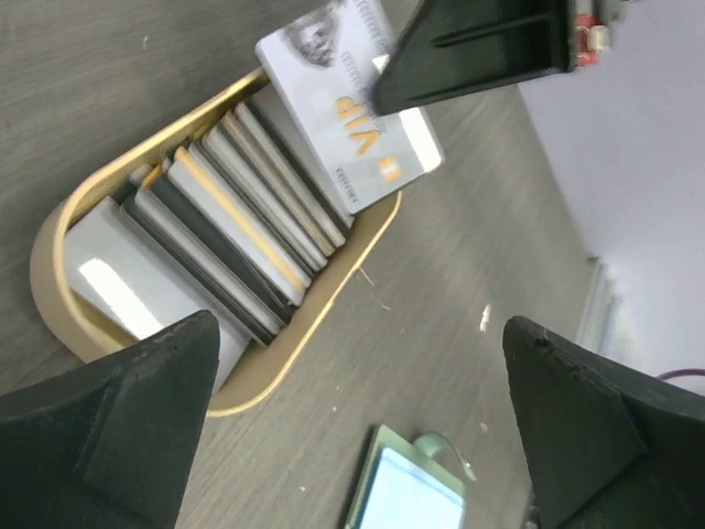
> Estimate the real-world distance between pixel [689, 486] and pixel [660, 331]. I need it in cm. A rough figure will do. Leave out the unit.
75
> Distance of pixel [660, 331] from the lens, in cm? A rough figure will do. Leave out the unit.
68
> Estimate how far from the lens pixel [543, 155] is. I need it in cm. A rough figure will do. Leave out the unit.
57
> Which would the camera see as farther away: pixel [689, 486] or pixel [356, 54]?
pixel [356, 54]
> closer to camera: pixel [358, 303] or pixel [105, 60]?
pixel [105, 60]
> Please tell me the depth of pixel [357, 408] as seen from the camera. I need it in cm. A rough figure will do. Leave out the unit.
28
> Between pixel [357, 408] and pixel [543, 155], how far is it, in cm? A rough figure will do. Leave out the unit.
43
